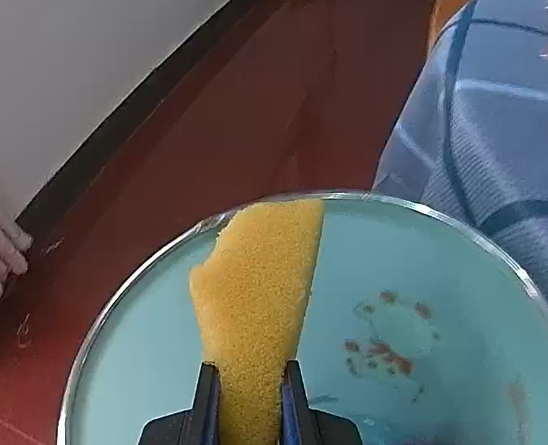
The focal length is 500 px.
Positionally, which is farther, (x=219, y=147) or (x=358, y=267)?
(x=219, y=147)

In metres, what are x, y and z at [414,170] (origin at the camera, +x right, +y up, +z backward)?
(0.117, 0.044, -0.407)

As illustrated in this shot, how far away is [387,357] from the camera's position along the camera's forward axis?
33.4 centimetres

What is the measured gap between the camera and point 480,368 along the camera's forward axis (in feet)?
0.83

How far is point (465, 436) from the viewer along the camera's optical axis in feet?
0.94

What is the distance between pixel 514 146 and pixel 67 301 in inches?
41.21

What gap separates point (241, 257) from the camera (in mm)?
139

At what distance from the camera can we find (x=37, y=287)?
1.13 m

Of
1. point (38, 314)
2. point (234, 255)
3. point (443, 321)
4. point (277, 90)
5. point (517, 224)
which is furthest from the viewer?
point (277, 90)

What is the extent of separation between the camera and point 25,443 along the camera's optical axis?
32.56 inches

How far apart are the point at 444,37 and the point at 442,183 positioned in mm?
146

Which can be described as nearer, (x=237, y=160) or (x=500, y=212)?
(x=500, y=212)

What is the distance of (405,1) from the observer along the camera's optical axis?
1.97 metres

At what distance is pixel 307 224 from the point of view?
149 millimetres

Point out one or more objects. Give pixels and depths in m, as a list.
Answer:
- yellow sponge (260, 314): 0.124 m
- teal enamel basin (532, 338): 0.197 m

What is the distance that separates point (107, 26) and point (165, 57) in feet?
1.03

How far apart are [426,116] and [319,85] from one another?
4.120ft

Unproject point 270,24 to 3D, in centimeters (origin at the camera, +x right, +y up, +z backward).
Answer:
(-0.7, 82.3, -197.8)
